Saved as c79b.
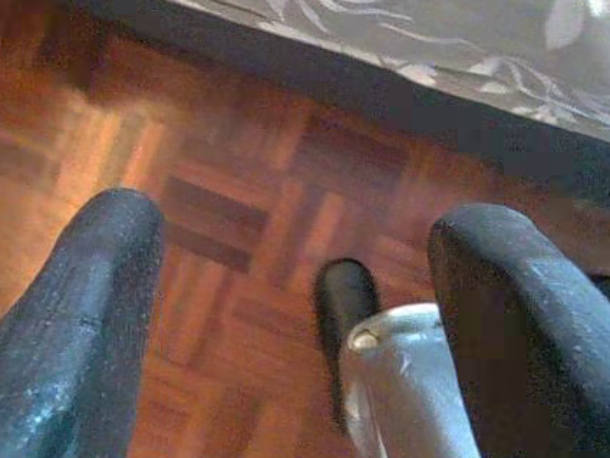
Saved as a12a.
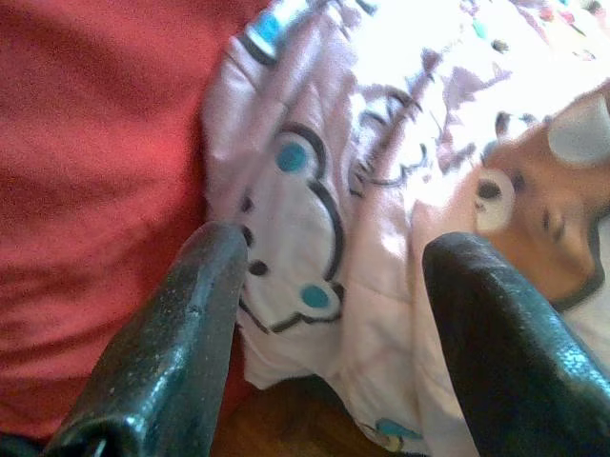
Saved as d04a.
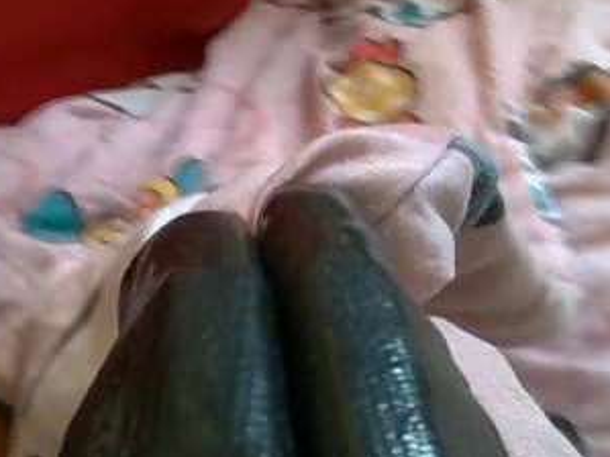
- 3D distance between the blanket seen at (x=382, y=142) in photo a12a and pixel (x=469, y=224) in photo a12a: 10 cm.
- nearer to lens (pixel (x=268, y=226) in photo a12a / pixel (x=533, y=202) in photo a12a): Pixel (x=533, y=202) in photo a12a.
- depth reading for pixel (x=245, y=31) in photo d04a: 71 cm.
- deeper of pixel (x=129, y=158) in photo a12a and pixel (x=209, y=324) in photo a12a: Pixel (x=129, y=158) in photo a12a.
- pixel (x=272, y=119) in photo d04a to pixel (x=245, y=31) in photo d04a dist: 17 cm.
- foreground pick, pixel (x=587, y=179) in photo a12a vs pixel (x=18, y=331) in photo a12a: Pixel (x=587, y=179) in photo a12a.
